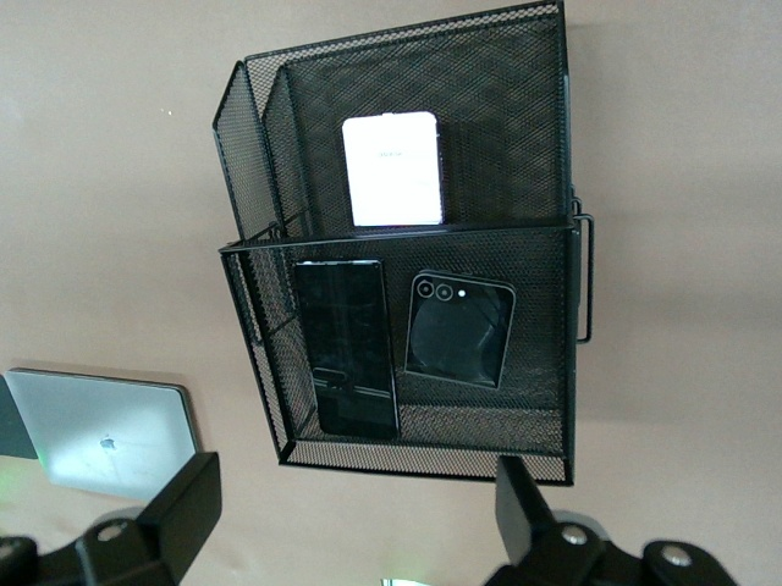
Q1. Determine the physical width of the small squarish black folded phone at column 457, row 327. In centimeters, please. A rough figure will do.
A1. Around 7 centimeters

Q2. Give the 3D distance separating the pale lilac-white phone at column 392, row 169 and the long slim black phone at column 347, row 346. In centimeters, please. A rough figure will do.
A2. Around 14 centimeters

Q3. What's the camera's distance to the long slim black phone at column 347, row 346? In centimeters, please. A rough figure will do.
A3. Around 37 centimeters

Q4. Depth estimate for the pale lilac-white phone at column 392, row 169, please. In centimeters, please. A rough figure will do.
A4. Around 36 centimeters

